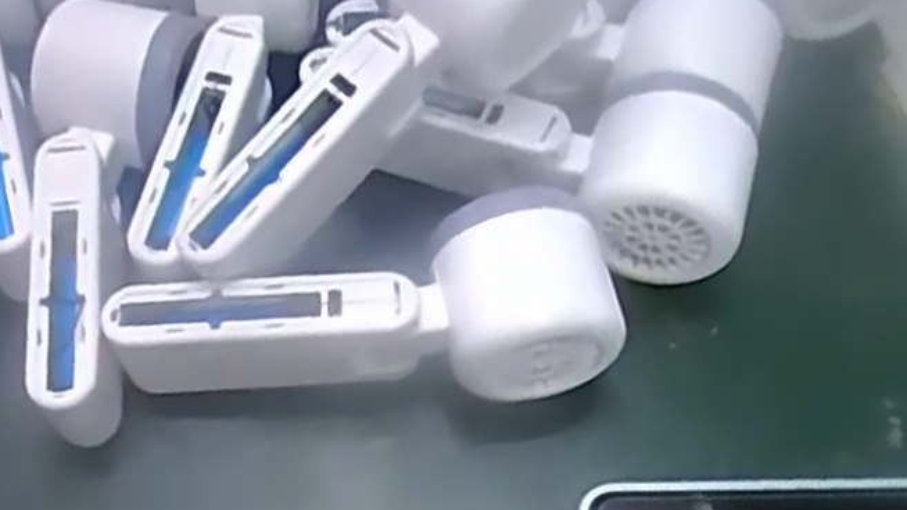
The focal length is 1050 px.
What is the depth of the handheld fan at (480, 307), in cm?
35.5
